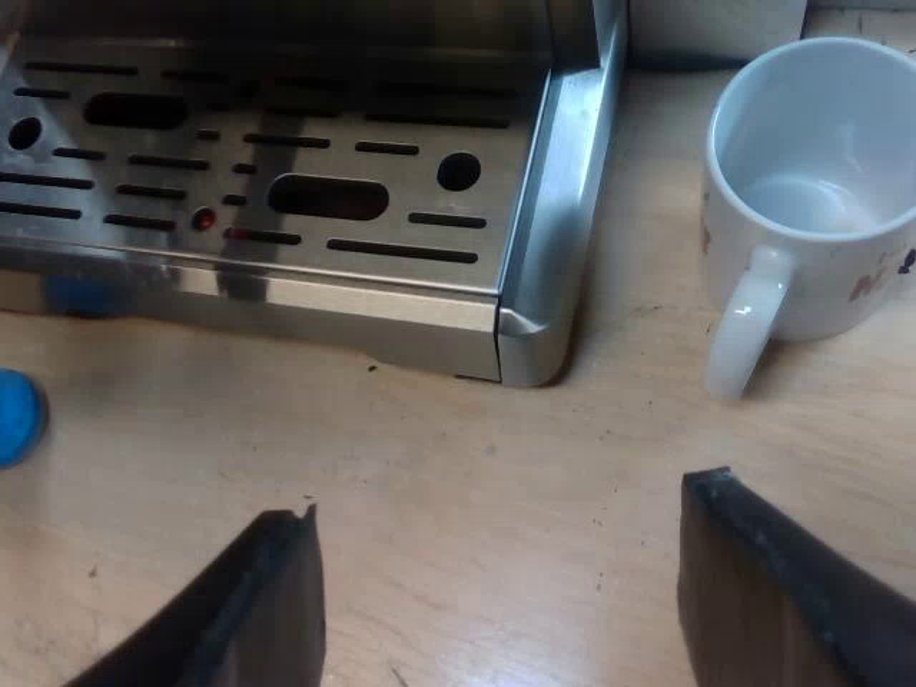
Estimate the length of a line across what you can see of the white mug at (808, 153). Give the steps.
True span: about 12.0 cm
Endpoints: (808, 40), (808, 341)
Span in pixels = 341 - 40 = 301 px
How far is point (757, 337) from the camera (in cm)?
30.1
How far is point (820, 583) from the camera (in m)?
0.088
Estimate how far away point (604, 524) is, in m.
0.365
